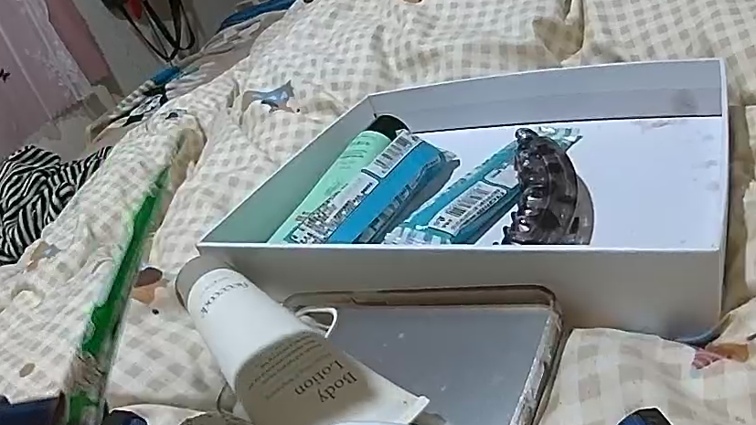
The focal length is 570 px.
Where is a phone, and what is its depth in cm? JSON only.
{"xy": [479, 351], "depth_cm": 19.1}
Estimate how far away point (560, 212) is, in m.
0.24
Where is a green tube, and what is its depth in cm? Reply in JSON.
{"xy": [373, 140], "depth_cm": 35.9}
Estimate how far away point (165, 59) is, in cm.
194.5
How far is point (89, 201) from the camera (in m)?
0.45
